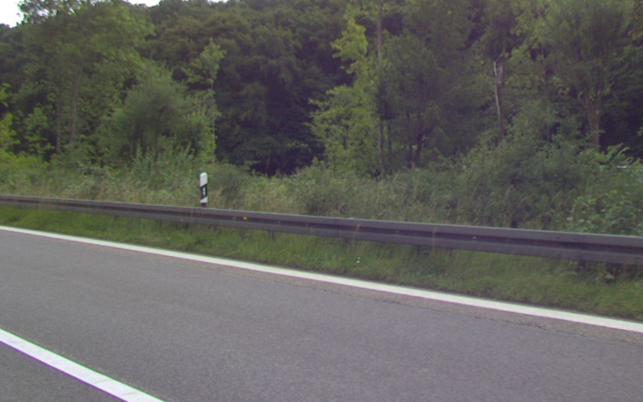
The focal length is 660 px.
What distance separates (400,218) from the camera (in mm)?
10180

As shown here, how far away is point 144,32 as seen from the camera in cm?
5638

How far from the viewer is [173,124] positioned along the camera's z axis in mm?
45193

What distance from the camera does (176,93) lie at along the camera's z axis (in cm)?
4366

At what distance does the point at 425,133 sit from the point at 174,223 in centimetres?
1584

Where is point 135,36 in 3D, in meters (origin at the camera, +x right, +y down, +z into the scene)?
(-14.94, -13.02, 55.45)

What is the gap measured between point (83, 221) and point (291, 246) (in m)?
7.60

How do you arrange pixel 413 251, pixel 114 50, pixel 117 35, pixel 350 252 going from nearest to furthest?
1. pixel 413 251
2. pixel 350 252
3. pixel 117 35
4. pixel 114 50

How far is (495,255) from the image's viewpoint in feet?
27.4

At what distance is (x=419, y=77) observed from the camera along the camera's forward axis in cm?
2772

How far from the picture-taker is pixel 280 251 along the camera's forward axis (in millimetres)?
10730

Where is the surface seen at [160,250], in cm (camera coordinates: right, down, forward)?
(-292, 87, 1278)

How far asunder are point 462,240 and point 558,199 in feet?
7.84

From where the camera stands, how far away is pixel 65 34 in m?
57.8

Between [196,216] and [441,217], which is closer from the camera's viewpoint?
[441,217]

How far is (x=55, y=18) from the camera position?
5614 cm

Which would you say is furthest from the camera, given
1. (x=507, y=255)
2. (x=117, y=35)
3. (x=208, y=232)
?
(x=117, y=35)

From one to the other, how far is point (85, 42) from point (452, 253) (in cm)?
5332

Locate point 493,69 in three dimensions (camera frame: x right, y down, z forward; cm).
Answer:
(678, -505, 2524)

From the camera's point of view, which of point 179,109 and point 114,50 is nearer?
point 179,109

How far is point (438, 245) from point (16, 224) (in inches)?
558

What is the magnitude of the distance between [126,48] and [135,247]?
154 ft
